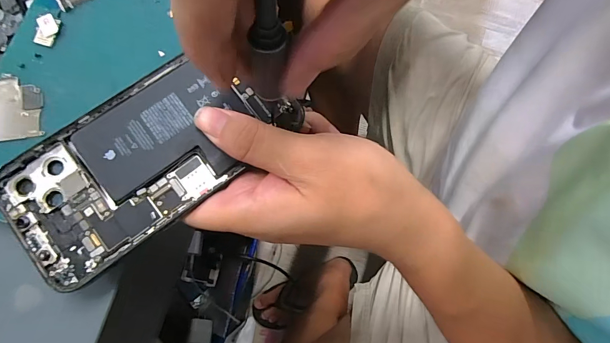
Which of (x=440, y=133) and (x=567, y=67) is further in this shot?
(x=440, y=133)

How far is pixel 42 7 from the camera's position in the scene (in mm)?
211

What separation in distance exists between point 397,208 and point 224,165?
95 millimetres

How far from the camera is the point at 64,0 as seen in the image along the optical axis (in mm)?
212

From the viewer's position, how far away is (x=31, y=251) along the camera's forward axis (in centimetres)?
17.6

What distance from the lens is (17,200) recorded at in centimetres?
18.5

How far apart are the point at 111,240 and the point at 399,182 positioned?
0.15 metres

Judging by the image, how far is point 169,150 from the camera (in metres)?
0.19

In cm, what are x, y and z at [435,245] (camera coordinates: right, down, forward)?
(7.1, 4.0, 19.3)

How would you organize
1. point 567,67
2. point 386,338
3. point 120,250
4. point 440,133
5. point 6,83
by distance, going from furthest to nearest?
point 440,133, point 386,338, point 567,67, point 6,83, point 120,250

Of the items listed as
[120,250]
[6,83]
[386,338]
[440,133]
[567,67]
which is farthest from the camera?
[440,133]

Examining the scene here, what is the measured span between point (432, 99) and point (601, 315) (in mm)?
334

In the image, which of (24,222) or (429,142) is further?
(429,142)

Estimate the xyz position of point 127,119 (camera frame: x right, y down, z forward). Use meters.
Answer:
(-0.099, -0.029, 0.195)

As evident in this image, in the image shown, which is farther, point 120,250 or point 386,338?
point 386,338

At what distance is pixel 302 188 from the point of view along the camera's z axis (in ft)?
0.57

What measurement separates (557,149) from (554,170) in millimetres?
14

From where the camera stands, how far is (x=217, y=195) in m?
0.19

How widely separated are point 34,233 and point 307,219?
5.58 inches

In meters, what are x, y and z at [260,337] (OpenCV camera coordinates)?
(-0.108, 0.406, 0.858)

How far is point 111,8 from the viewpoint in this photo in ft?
0.70

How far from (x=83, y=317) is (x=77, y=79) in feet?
0.45

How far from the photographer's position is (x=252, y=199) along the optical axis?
0.18 m
